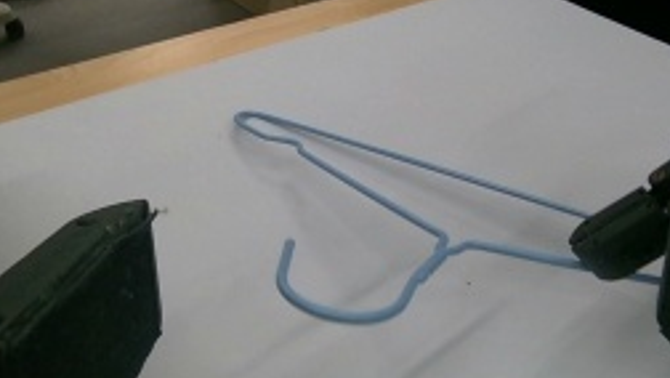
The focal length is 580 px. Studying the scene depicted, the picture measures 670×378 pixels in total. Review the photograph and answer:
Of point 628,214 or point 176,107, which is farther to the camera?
point 176,107

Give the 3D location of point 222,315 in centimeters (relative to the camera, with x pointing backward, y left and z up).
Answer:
(-29.2, 5.7, -6.4)

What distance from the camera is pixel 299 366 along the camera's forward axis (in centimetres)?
27.2

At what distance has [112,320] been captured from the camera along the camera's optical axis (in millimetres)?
81

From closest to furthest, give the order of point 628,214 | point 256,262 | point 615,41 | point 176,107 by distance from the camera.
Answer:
point 628,214 < point 256,262 < point 176,107 < point 615,41

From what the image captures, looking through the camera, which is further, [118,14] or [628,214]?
[118,14]

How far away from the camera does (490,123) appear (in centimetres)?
44.0

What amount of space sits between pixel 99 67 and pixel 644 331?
1.512ft

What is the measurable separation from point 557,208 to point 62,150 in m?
0.327

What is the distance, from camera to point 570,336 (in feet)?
0.961

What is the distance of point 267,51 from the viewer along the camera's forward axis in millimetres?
510

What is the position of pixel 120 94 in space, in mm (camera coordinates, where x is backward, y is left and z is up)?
(-444, 163, 72)

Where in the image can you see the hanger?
[389, 198]

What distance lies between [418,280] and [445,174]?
0.099 meters

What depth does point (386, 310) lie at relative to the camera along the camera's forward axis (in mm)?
300

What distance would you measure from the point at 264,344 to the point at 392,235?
104 mm

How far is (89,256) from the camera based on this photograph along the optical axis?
7.7cm

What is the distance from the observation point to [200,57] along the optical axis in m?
0.531
